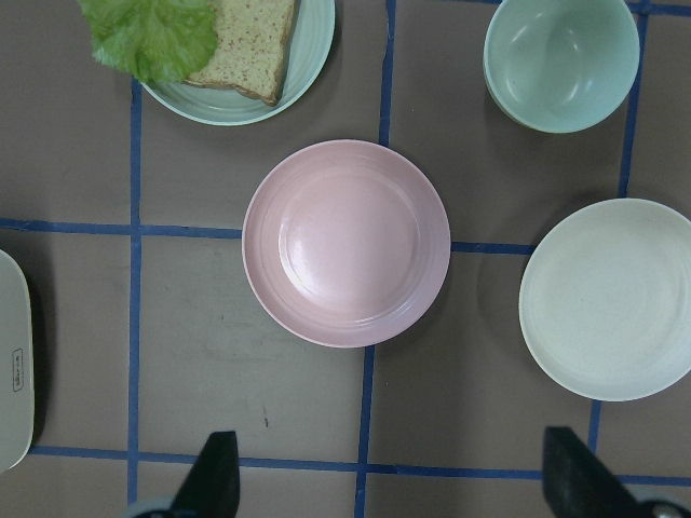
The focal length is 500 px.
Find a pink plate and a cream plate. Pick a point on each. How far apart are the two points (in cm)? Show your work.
Pink plate: pixel (347, 240), depth ~ 49.9 cm
Cream plate: pixel (606, 302), depth ~ 50.3 cm
Gap in the image plane ~ 26.9 cm
Depth gap = 50.3 - 49.9 = 0.4 cm
Total distance = sqrt(gap in the image plane**2 + depth gap**2) = sqrt(26.9**2 + 0.4**2) = 26.9 cm
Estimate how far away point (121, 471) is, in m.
0.524
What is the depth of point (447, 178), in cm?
49.7
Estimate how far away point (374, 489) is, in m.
0.528
